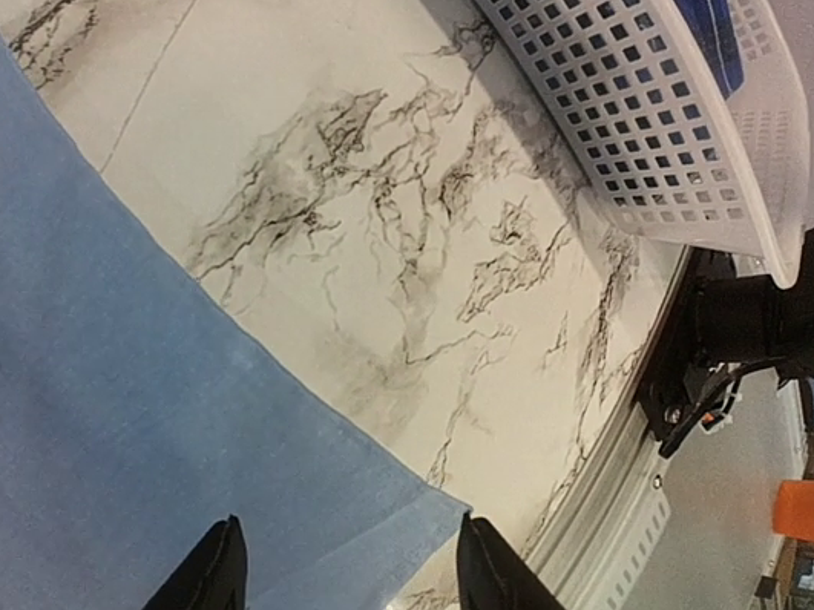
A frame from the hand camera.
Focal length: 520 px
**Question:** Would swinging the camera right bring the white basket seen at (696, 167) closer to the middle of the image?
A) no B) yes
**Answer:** B) yes

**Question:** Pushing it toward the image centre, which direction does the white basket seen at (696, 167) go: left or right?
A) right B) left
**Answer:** B) left

